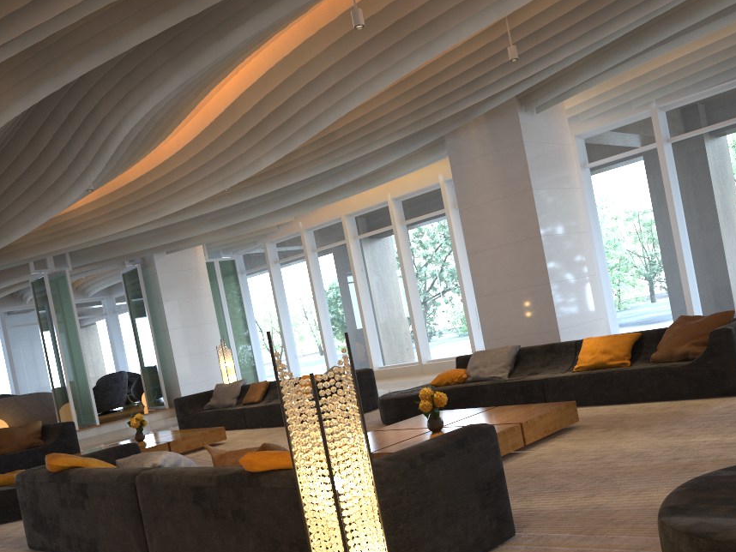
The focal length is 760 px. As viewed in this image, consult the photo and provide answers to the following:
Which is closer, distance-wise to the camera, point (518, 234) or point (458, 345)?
point (518, 234)

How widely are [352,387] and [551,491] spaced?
2347mm

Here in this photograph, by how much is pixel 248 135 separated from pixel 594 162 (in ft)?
18.1

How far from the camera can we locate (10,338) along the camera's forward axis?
21848mm

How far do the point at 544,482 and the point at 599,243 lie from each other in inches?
324

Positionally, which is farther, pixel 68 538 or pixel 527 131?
pixel 527 131

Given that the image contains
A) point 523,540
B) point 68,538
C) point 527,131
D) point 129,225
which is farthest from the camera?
point 129,225

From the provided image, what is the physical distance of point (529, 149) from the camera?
10020 mm

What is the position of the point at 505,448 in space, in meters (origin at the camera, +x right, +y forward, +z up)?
(0.99, 5.34, -1.24)

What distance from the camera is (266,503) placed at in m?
3.37

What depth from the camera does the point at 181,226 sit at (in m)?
14.9

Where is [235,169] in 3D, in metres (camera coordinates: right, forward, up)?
(-1.82, 10.76, 1.46)

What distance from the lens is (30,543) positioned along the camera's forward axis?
17.9ft

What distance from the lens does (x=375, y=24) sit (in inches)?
281

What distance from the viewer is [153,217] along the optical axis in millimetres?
12703

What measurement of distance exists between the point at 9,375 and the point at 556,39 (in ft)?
61.9

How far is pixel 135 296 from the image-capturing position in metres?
17.1

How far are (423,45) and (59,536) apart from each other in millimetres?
5215

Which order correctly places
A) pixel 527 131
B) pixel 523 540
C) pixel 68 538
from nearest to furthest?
pixel 523 540, pixel 68 538, pixel 527 131

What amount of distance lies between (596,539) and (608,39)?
5881 mm

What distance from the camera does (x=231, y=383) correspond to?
12401 millimetres

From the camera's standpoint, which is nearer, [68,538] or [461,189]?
[68,538]

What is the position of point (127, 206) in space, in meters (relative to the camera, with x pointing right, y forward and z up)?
(-3.87, 12.62, 1.11)
